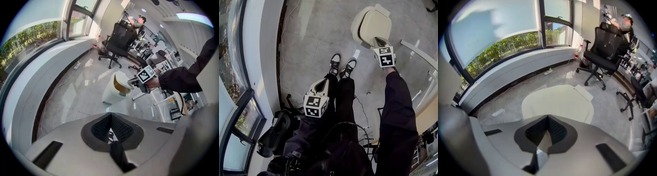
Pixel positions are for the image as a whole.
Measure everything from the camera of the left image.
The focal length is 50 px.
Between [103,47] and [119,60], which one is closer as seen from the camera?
[103,47]

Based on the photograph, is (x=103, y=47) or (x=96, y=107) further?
(x=103, y=47)

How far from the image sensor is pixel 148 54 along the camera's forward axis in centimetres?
306.3

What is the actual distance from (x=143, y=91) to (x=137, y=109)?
74.2 cm

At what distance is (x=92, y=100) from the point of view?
0.668m

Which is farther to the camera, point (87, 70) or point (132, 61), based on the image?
point (132, 61)

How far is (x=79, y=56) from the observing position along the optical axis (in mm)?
909

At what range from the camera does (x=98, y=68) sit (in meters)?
1.032

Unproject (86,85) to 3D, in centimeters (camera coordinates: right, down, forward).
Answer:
(-36.2, -3.1, 74.0)

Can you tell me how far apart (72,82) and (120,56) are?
1.814m

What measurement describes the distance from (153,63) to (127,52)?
2.489 feet

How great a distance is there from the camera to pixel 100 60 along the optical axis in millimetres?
1226

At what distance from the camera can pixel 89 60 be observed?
1057 millimetres

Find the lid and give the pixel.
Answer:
[124,80]

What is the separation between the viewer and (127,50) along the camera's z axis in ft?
3.560

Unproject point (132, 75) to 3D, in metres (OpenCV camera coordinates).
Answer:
(0.668, -0.359, 1.452)

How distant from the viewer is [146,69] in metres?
0.235

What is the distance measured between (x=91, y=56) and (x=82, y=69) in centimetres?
58.0

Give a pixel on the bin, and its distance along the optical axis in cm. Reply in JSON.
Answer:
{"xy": [111, 91], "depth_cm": 43.2}
